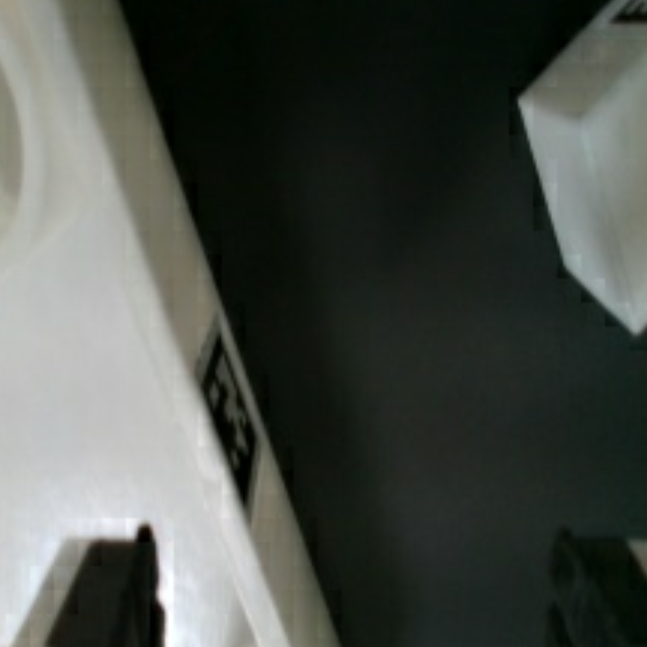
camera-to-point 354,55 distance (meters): 0.118
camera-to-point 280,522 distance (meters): 0.129
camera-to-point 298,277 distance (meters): 0.128
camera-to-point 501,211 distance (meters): 0.127
